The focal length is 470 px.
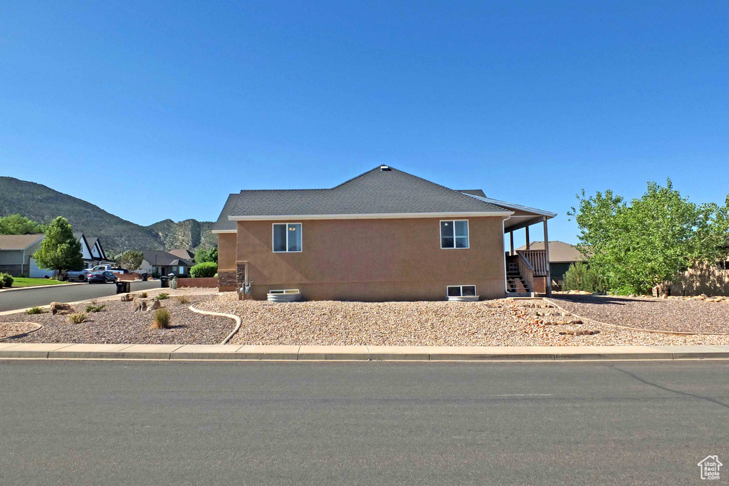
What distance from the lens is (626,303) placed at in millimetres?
19516

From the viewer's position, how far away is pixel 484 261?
1959cm

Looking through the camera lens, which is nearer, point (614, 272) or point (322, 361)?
point (322, 361)

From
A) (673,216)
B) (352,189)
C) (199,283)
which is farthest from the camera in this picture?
(199,283)

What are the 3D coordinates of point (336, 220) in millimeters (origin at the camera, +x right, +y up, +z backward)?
(-1186, 946, -19875)

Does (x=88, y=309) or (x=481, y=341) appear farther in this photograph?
(x=88, y=309)

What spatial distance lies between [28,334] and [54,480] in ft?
36.6

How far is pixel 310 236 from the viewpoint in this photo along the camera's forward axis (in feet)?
64.7

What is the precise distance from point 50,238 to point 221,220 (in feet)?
112

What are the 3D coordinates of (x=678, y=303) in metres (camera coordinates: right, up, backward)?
(13.59, -2.61, -20.42)

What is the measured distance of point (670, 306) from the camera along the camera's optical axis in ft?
62.3

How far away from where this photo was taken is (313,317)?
15.4m

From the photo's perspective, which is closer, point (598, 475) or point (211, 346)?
point (598, 475)

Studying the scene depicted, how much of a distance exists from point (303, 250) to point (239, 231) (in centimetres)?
280

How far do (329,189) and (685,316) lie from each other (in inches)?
601

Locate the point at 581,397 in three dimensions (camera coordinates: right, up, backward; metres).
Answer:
(3.49, -2.49, -7.56)

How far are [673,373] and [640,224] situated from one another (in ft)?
65.8

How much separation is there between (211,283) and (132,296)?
10.9 metres

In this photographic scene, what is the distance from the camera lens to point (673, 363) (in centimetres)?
1070

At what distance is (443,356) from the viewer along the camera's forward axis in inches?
443

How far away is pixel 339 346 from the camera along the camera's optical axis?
40.0 feet

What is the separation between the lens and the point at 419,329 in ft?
47.2

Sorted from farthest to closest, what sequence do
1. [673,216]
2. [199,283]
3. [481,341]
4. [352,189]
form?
[199,283], [673,216], [352,189], [481,341]
